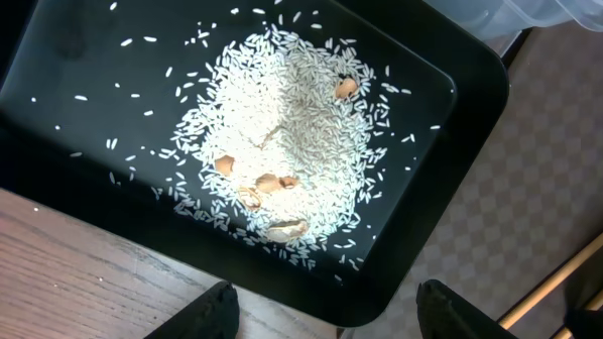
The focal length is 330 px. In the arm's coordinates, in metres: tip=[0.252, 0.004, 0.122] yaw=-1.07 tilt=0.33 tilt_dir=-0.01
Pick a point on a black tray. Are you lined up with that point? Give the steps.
Black tray: pixel (73, 61)
Spot straight below the gripper: (293, 200)
Offset right in the image ≈ -0.127 m
Offset up in the image ≈ 0.085 m
Image right, in the arm's axes = (cos(yaw), sin(yaw)) = (cos(-1.07), sin(-1.07)) = (0.480, -0.877)
Image up, in the arm's axes = (-sin(yaw), cos(yaw)) = (0.877, 0.480)
Move = offset right × image right + offset up × image up = -0.127 × (0.480, -0.877) + 0.085 × (0.877, 0.480) = (0.014, 0.152) m
New position = tip + move = (0.252, 0.004) + (0.014, 0.152) = (0.266, 0.156) m
Distance to move = √(0.014² + 0.152²) = 0.153 m
Lined up (within 0.02 m)? 0.153 ≥ 0.02, so no
